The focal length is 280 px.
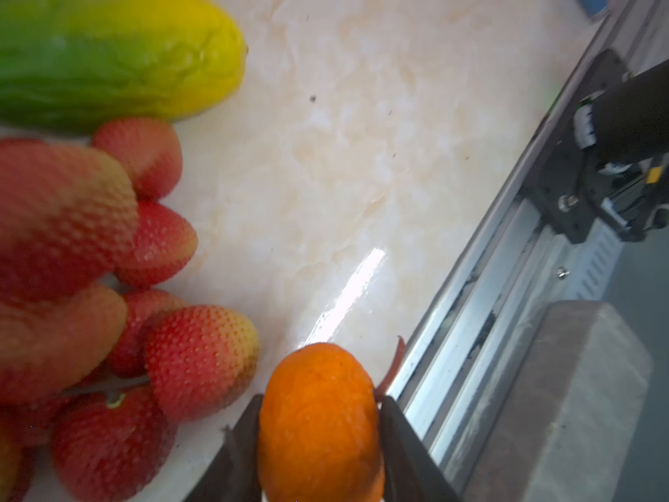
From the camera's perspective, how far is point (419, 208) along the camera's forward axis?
20.0 cm

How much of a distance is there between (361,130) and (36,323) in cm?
18.0

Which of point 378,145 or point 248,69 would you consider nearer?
point 248,69

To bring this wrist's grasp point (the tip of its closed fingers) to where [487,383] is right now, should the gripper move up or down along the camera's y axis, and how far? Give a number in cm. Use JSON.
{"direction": "down", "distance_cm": 3.7}

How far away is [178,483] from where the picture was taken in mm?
133

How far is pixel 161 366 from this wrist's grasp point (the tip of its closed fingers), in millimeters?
57

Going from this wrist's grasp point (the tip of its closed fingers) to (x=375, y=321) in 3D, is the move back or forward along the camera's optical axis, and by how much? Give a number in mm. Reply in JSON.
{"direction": "forward", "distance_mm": 85}

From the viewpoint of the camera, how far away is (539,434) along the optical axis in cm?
17.3

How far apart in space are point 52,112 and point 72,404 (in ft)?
0.338

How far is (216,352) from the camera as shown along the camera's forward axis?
10.0 cm

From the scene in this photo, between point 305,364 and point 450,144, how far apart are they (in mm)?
194

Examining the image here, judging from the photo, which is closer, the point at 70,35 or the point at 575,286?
the point at 70,35

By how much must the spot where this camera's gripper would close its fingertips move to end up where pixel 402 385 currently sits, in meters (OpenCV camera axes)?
(0.048, 0.031, 0.090)

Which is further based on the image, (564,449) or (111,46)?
(564,449)

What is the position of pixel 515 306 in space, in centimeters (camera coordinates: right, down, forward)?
(13.9, 3.9, 22.2)

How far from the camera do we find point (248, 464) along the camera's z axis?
0.226ft

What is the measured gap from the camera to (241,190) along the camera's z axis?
0.518 ft

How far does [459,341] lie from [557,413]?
62mm

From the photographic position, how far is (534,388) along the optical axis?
19.4 centimetres

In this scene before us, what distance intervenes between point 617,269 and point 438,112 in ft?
0.717

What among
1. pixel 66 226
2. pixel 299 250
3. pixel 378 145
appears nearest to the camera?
pixel 66 226

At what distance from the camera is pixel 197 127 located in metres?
0.153

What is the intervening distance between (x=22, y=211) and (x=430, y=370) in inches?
8.07

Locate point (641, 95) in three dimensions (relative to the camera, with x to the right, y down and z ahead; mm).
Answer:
(224, -106, 214)

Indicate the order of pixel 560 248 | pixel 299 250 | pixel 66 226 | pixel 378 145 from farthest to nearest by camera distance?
pixel 560 248 → pixel 378 145 → pixel 299 250 → pixel 66 226

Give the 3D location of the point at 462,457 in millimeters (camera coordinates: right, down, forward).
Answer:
(84, 127, 189)

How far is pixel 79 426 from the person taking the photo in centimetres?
9.3
